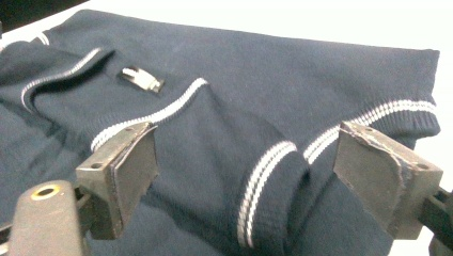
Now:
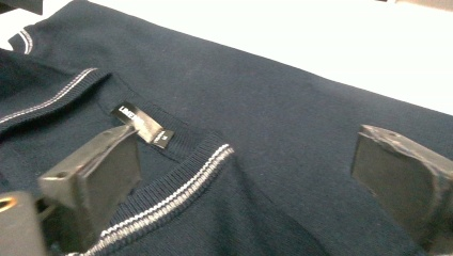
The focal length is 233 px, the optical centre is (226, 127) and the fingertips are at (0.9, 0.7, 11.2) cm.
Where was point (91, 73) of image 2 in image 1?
[99, 51]
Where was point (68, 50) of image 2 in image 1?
[78, 43]
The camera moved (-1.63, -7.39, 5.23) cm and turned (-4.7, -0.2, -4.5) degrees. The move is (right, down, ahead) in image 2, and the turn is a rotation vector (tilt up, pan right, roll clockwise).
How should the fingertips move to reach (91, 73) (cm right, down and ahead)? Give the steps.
Same point in image 1: (99, 51)
Lens distortion: small
Corrected for the turn = (99, 51) rotated by (4.7, 0.2, 4.5) degrees = (103, 19)
Shift in y = 19 - 73 = -54 px
Pixels from centre = 19 - 127 = -108 px
Depth = (focal length × move down - pixels from centre × move ahead) / shift = (233 × (-7.39) - (-108) × 5.23) / (-54) = (-1721.87 - (-564.84)) / (-54) = -1157.03 / (-54) = 21.4 cm
Right of the camera = (x - centre x) × depth / focal length = (91 - 226) × 21.4 / 233 = -12.4 cm
Down from the camera = (y - centre y) × depth / focal length = (73 - 127) × 21.4 / 233 = -5.0 cm
Offset = (right, down, depth) - fingertips = (-12.4, -5.0, 21.4) - (0.9, 0.7, 11.2) = (-13.3, -5.7, 10.2) cm
Between the fingers? no
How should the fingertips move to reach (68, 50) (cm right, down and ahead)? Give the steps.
Same point in image 1: (78, 43)
Lens distortion: small
Corrected for the turn = (78, 43) rotated by (4.7, 0.2, 4.5) degrees = (82, 9)
Shift in y = 9 - 50 = -41 px
Pixels from centre = 9 - 127 = -118 px
Depth = (focal length × move down - pixels from centre × move ahead) / shift = (233 × (-7.39) - (-118) × 5.23) / (-41) = (-1721.87 - (-617.14)) / (-41) = -1104.73 / (-41) = 26.9 cm
Right of the camera ≈ -18.4 cm
Down from the camera ≈ -9.0 cm
Offset = (right, down, depth) - fingertips = (-18.4, -9.0, 26.9) - (0.9, 0.7, 11.2) = (-19.3, -9.7, 15.7) cm
Between the fingers? no
